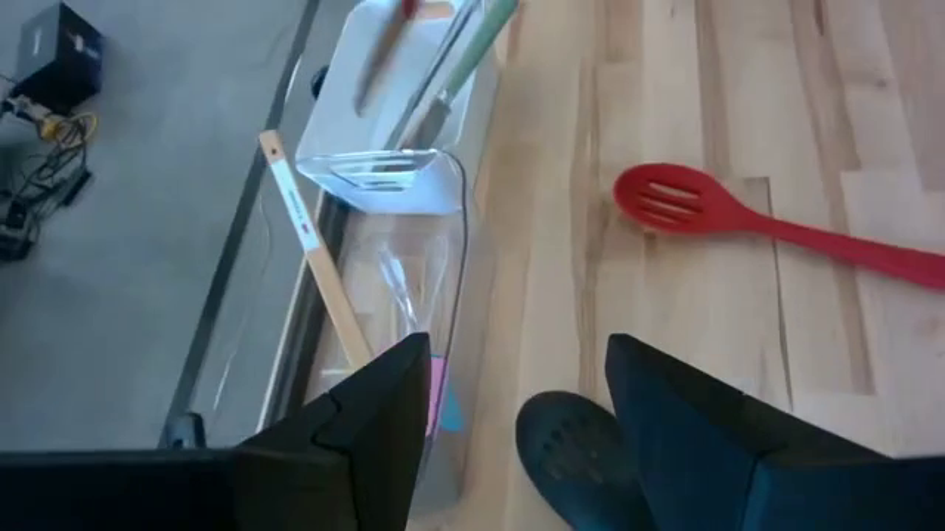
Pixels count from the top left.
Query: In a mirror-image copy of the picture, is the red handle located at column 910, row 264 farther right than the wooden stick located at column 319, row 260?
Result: No
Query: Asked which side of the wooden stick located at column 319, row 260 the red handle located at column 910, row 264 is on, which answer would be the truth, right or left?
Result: Right
